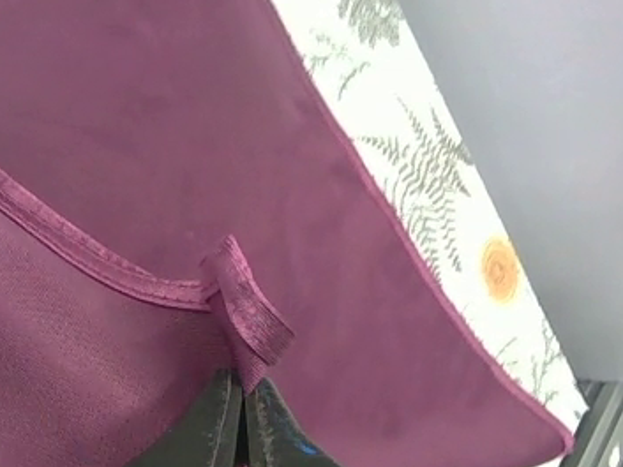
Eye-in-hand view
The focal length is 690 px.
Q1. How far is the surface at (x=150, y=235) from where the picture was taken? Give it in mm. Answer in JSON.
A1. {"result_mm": 245}

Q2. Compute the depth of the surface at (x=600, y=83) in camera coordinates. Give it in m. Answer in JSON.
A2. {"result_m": 0.392}

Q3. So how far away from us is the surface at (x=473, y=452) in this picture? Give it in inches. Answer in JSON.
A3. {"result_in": 13.7}

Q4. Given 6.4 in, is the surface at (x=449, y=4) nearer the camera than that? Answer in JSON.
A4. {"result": false}

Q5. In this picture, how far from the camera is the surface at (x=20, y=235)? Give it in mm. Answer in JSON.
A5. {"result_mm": 166}

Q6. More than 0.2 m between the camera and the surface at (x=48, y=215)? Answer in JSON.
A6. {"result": false}

